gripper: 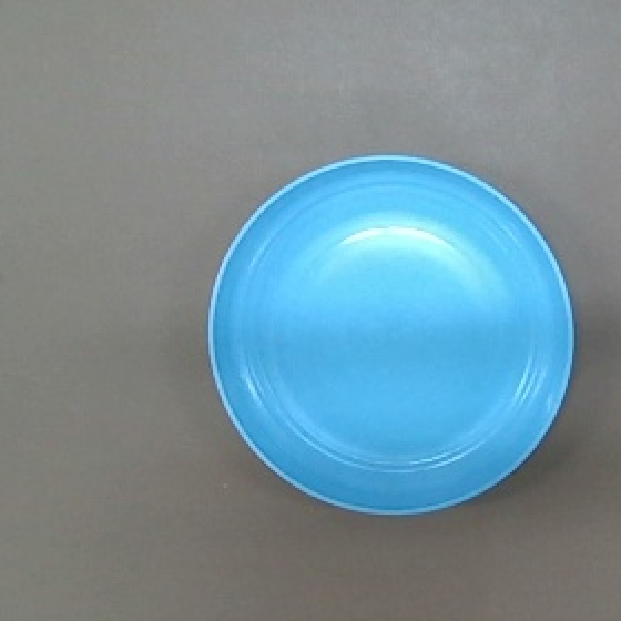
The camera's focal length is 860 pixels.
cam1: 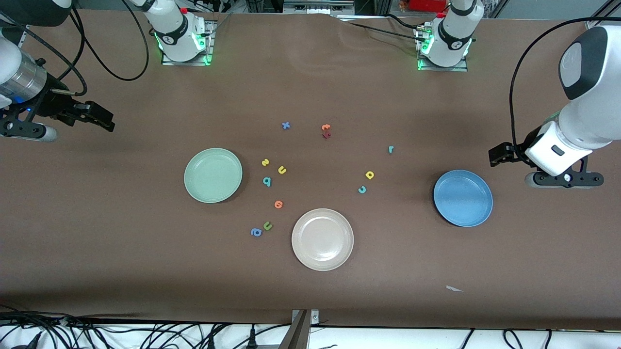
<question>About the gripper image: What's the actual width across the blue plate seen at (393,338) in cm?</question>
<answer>19.8 cm</answer>
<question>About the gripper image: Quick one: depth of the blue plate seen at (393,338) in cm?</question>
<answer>48.4 cm</answer>
